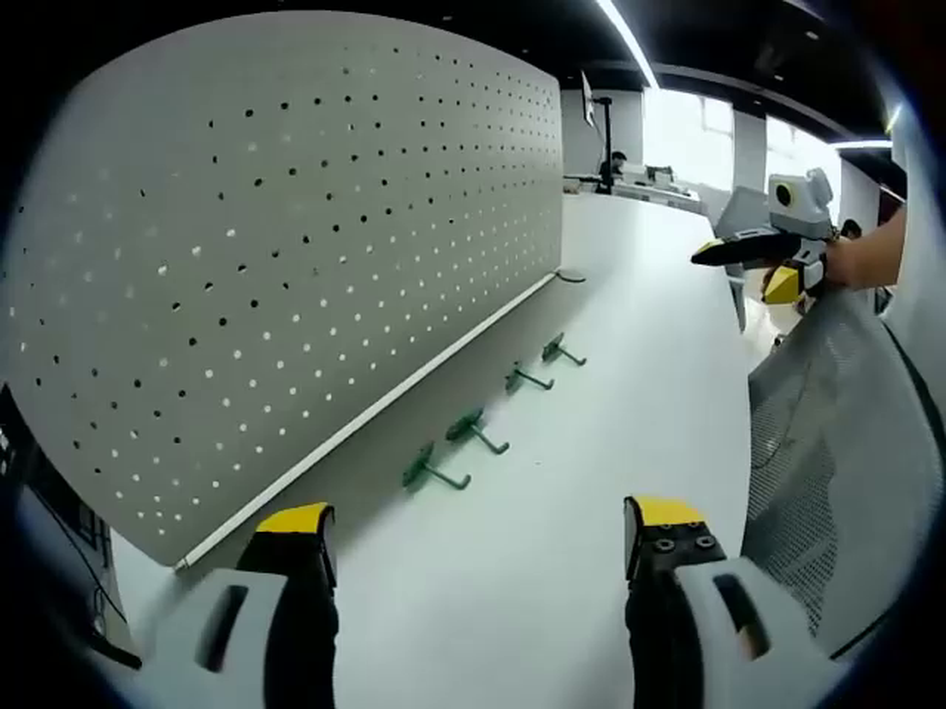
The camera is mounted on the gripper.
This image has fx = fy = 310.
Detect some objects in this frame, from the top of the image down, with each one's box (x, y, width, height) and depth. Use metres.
green hook: [445, 408, 65, 47], 0.271 m
green hook: [402, 442, 70, 48], 0.238 m

